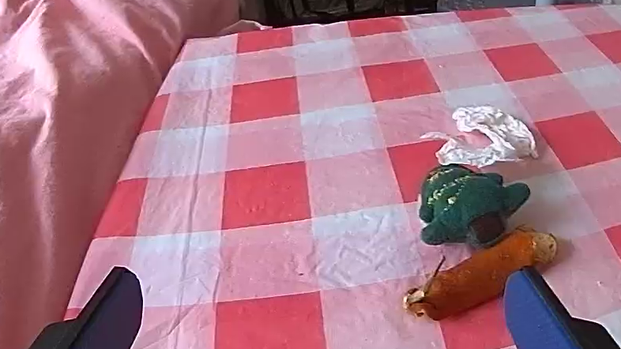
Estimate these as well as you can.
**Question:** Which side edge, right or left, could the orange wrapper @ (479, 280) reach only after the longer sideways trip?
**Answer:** Left.

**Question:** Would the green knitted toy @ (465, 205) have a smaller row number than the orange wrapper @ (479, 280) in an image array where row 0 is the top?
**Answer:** Yes.

